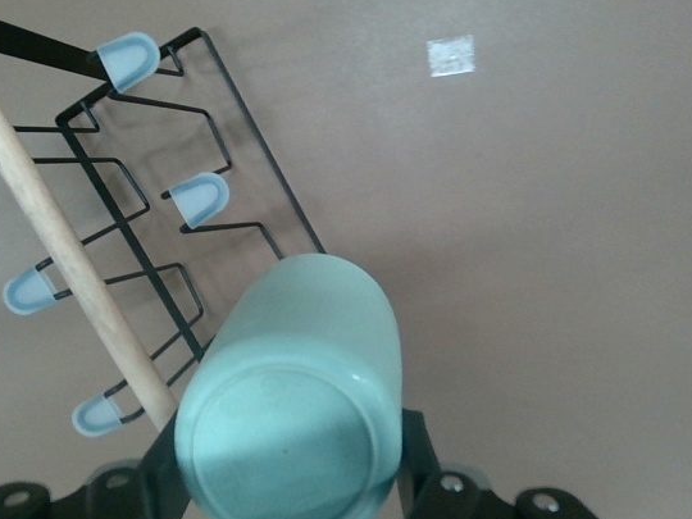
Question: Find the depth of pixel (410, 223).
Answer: 36.6 cm

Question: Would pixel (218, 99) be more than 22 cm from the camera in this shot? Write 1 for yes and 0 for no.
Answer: 1

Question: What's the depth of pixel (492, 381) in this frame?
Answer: 38.7 cm

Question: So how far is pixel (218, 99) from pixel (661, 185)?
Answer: 31.8 cm

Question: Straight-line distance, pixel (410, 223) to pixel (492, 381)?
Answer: 13.9 cm

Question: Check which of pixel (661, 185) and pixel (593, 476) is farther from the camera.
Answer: pixel (593, 476)

